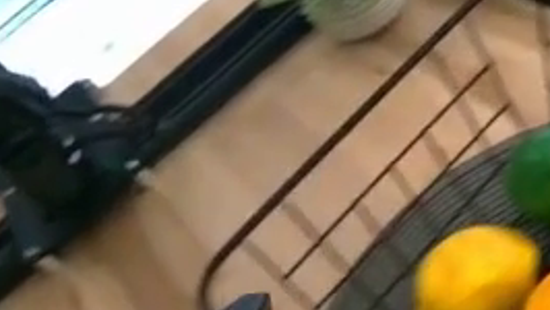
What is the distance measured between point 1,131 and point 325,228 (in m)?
0.258

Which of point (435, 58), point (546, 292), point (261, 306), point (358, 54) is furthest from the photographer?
point (358, 54)

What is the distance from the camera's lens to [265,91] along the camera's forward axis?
603mm

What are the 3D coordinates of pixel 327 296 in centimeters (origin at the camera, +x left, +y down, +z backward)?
(-3.4, 9.0, -42.0)

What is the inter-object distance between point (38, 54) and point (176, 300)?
3013mm

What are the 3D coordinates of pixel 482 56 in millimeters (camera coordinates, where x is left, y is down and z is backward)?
(-156, -74, -490)

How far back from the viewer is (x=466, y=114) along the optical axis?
46.0 centimetres

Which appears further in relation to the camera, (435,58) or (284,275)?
(435,58)

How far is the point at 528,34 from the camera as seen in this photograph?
482 mm

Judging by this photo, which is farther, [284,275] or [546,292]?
[284,275]

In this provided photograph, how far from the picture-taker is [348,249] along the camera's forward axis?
0.438 m

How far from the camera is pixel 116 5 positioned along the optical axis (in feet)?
10.524

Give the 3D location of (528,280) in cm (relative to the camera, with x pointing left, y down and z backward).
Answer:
(-12.9, 6.4, -32.3)

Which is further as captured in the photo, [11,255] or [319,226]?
[11,255]

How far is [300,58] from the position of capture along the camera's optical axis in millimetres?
606

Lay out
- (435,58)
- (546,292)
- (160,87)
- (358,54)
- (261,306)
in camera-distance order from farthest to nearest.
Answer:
(160,87) > (358,54) > (435,58) > (546,292) > (261,306)

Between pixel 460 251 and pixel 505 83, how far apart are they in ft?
0.581

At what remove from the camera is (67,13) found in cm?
343.6

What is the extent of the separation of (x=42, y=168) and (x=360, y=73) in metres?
0.269

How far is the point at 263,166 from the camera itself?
1.763 ft

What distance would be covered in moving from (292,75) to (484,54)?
0.579 feet

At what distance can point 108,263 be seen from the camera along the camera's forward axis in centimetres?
55.8

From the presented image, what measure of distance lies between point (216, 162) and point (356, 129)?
0.425ft
